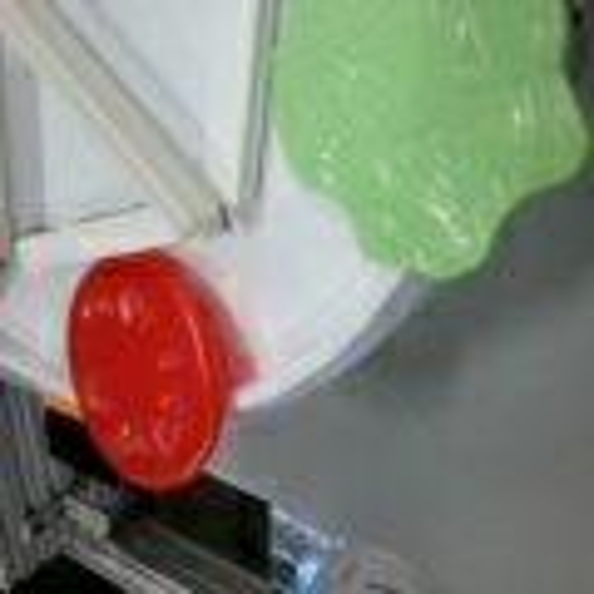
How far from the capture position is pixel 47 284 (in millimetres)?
242

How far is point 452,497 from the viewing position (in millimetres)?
297

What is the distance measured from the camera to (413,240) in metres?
0.147

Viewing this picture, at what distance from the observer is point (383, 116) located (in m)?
0.143

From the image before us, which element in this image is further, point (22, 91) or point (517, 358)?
point (517, 358)

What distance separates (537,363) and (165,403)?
12.7 centimetres

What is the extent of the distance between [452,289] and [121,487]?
0.224 m

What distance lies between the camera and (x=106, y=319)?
215 millimetres

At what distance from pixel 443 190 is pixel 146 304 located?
9.8 centimetres

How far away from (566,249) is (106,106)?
0.145 m

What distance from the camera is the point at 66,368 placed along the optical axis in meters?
0.248

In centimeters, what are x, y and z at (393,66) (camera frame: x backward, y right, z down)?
(-13.8, 1.3, -4.6)

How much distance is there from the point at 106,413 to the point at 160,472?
26 mm

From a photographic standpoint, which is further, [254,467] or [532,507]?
[254,467]

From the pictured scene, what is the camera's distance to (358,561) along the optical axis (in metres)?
0.464

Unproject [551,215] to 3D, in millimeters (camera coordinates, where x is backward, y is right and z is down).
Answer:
(-237, 73, -33)

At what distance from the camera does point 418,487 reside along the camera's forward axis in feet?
1.001

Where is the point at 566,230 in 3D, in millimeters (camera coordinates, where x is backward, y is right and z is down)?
(-236, 77, -28)

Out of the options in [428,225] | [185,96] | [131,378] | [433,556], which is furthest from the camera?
[433,556]

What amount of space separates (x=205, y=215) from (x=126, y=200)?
0.045 metres

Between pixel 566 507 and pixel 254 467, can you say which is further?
pixel 254 467

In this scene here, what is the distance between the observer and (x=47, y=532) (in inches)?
25.69

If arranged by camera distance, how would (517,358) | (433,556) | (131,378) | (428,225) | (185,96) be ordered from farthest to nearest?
(433,556) → (517,358) → (131,378) → (185,96) → (428,225)
